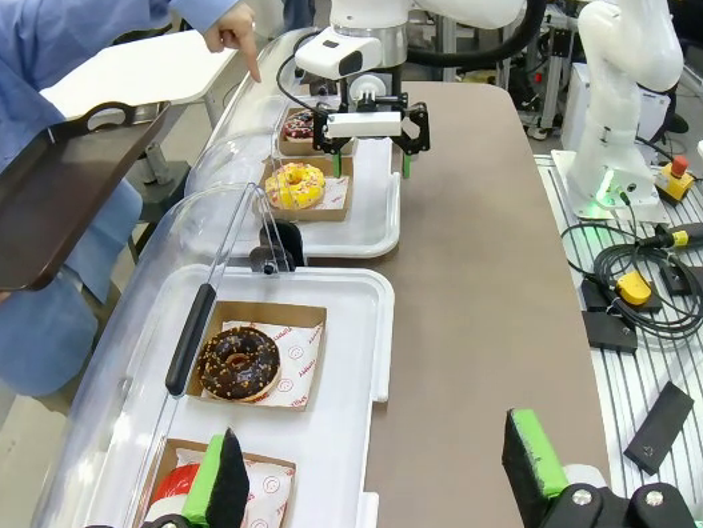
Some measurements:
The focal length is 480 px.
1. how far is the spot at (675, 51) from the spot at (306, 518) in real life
85.4 centimetres
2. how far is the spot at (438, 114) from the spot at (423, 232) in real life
35.2 centimetres
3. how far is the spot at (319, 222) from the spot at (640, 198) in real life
69.3 centimetres
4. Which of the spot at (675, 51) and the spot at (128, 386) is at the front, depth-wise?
The spot at (128, 386)
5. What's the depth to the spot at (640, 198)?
89.3 centimetres
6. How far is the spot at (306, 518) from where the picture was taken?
41.2 centimetres
